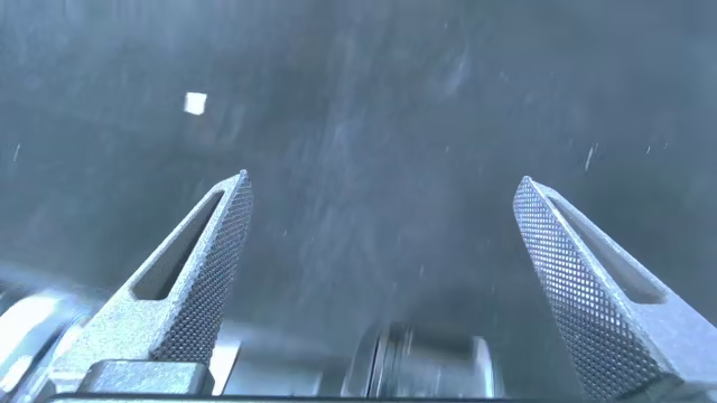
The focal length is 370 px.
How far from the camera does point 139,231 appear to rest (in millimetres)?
332

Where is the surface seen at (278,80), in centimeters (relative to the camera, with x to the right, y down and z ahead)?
(-7.6, -12.4, 35.9)

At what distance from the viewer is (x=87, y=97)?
370mm

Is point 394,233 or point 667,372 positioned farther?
point 394,233

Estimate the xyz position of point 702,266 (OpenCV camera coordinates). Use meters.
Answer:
(0.278, 0.049, 0.289)

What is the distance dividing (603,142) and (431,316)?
216mm

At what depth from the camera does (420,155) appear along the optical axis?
1.078ft

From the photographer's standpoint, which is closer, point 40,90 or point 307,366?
point 307,366

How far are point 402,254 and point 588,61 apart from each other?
25.7cm

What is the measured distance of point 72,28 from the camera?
1.292ft

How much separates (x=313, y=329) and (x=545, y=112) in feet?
0.925

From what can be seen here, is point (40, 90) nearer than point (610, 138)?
No

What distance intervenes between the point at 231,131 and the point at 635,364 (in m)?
0.342

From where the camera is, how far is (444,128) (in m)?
0.334

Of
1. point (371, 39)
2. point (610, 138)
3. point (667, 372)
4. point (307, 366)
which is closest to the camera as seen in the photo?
point (667, 372)

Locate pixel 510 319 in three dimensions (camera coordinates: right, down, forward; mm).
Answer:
(124, 92, 290)

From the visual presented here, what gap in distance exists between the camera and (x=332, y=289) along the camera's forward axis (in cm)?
30.6

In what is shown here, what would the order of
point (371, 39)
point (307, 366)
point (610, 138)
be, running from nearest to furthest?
point (307, 366), point (610, 138), point (371, 39)

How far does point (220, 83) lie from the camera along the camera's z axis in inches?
14.28

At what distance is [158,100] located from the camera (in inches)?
14.30

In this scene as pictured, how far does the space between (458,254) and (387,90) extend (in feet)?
0.548

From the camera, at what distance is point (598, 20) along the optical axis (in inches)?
13.90

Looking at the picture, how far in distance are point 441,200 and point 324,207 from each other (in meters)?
0.103
